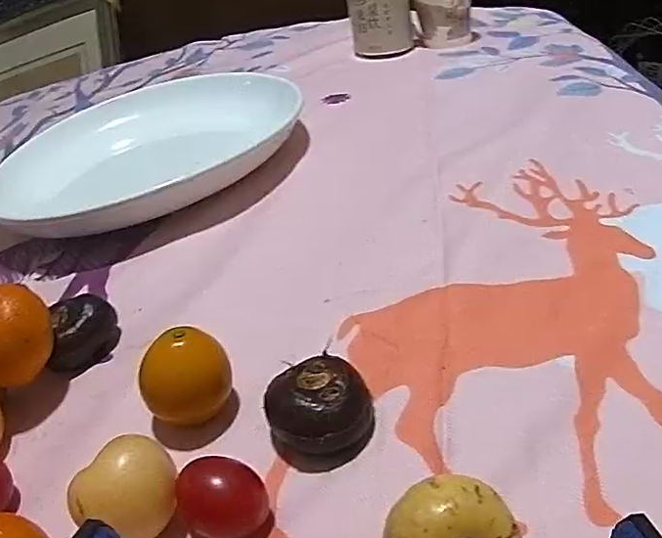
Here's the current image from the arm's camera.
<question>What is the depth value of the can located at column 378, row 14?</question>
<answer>23.2 in.</answer>
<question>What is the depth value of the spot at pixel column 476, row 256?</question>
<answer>11.6 in.</answer>
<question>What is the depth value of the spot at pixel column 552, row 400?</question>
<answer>8.4 in.</answer>
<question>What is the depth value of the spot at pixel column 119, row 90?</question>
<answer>27.1 in.</answer>
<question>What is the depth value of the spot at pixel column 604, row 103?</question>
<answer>16.7 in.</answer>
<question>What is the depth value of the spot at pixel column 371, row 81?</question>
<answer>21.6 in.</answer>
